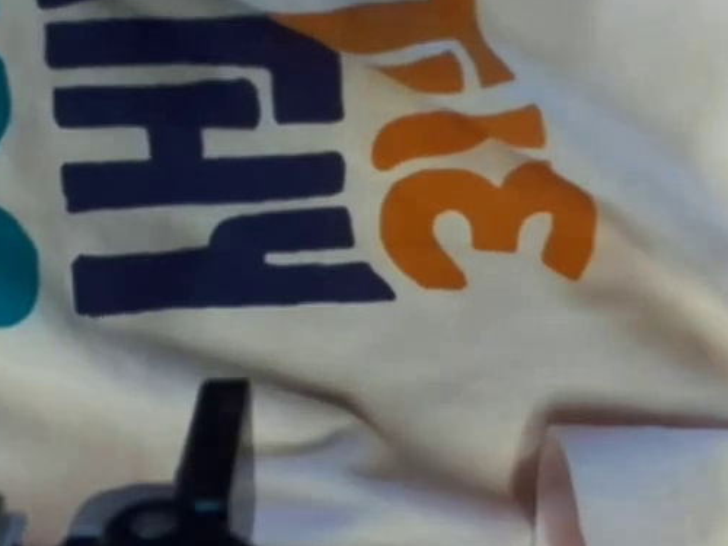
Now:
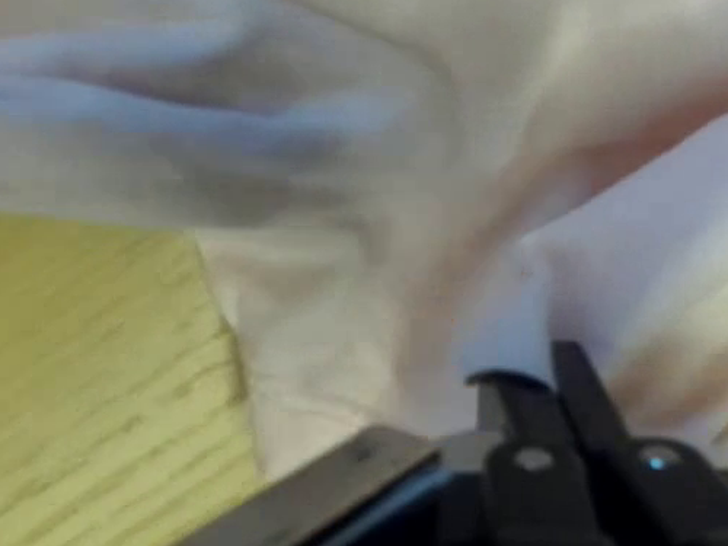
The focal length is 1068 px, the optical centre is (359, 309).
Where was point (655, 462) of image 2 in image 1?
on the gripper
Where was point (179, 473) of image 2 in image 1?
out of view
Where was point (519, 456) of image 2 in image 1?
on the gripper
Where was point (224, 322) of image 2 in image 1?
out of view
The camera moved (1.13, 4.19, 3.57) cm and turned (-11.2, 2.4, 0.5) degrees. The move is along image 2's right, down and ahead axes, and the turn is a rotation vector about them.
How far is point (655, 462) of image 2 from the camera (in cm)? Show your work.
Same point in image 1: it moves with the camera, so can't triangulate
Depth by eye ≈ 12.7 cm
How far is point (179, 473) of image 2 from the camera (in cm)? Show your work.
Same point in image 1: out of view, so can't triangulate
Depth by eye ≈ 21.5 cm
